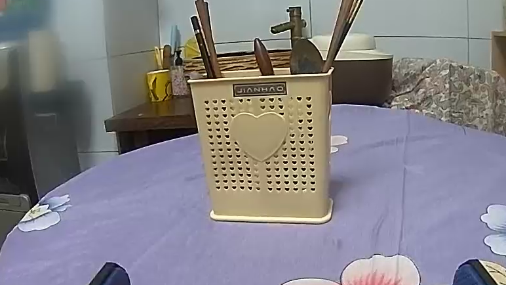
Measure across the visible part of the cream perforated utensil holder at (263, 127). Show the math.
Actual size ≈ 13.1 cm
Edge pixels: (201, 146), (330, 145)
Size in the image = sqrt((330 - 201)^2 + (146 - 145)^2) = 129 px
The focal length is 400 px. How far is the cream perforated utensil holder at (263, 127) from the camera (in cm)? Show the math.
Distance from the camera = focal length * actual size / size in the image = 400 * 13.1 / 129 = 40.6 cm
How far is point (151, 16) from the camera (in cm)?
140.0
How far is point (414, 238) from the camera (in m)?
0.371
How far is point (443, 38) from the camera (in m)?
1.387
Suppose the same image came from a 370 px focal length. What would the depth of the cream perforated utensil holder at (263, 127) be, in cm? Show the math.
Distance from the camera = focal length * actual size / size in the image = 370 * 13.1 / 129 = 37.6 cm
